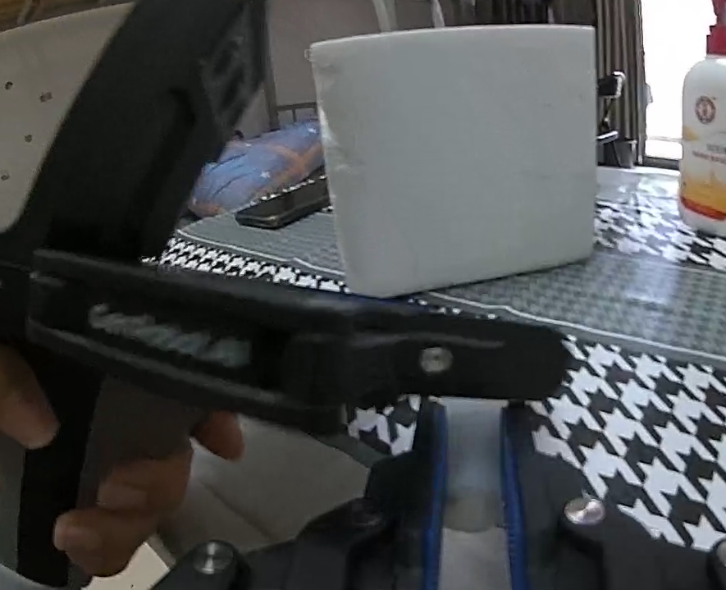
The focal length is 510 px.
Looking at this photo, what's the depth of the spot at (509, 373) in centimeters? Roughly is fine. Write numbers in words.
Ten centimetres.
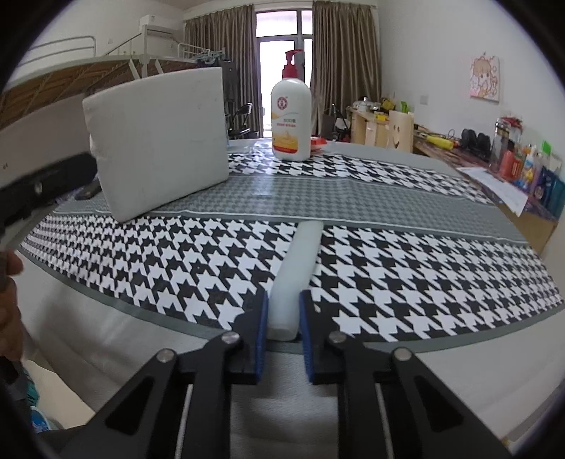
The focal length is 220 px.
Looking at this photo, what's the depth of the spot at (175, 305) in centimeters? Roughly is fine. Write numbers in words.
Thirteen centimetres.
